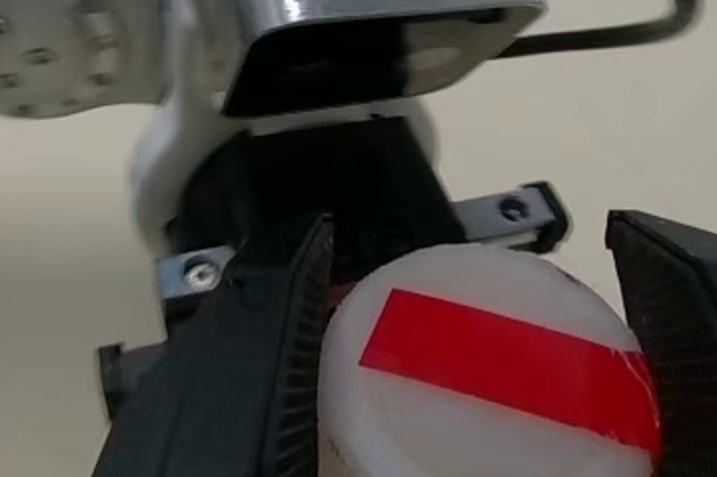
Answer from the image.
Question: With the gripper camera fixed, should the red label strip be shifted right or left to centre it horizontally?
Answer: left

Question: Which horizontal direction must the bottle itself travel to be centred in the picture?
Answer: left

